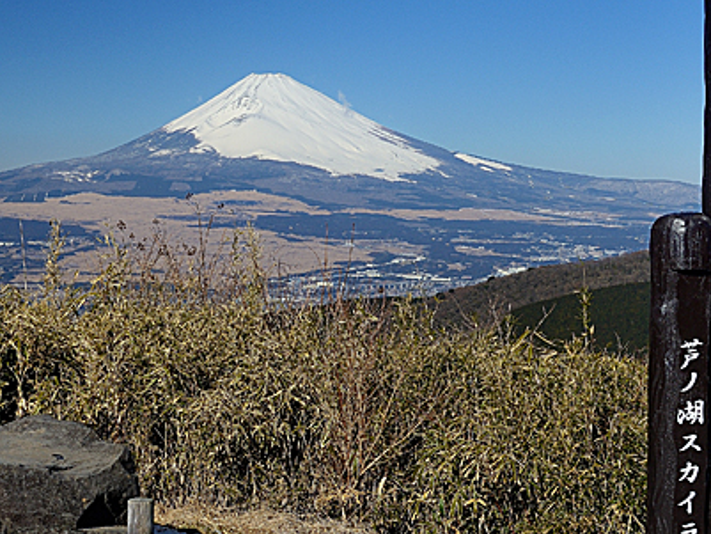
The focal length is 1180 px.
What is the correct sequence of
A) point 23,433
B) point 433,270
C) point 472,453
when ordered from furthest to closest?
point 433,270
point 472,453
point 23,433

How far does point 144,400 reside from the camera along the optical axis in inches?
319

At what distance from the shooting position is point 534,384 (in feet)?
26.4

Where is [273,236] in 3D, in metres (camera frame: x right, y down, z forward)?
(-0.73, -0.26, 10.23)

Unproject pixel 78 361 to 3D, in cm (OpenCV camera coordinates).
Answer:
(-195, 67, 811)

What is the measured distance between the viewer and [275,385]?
26.8ft

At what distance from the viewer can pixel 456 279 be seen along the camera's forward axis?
10534mm

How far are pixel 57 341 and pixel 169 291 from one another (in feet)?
3.13

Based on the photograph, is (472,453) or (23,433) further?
(472,453)

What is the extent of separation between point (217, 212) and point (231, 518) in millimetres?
2529

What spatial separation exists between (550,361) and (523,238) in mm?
38425

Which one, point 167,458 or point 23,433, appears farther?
point 167,458

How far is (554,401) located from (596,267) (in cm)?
1301

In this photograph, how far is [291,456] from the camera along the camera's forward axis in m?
8.46

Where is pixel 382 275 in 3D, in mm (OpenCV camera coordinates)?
(177, 68, 8905)

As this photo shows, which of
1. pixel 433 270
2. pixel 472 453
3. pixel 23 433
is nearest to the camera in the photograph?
pixel 23 433

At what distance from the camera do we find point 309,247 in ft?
31.1

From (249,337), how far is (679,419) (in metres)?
4.19

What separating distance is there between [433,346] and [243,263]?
5.08ft

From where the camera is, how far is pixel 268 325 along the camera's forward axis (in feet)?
28.1

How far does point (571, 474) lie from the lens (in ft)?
25.2

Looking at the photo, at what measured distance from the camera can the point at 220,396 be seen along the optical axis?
8043 millimetres
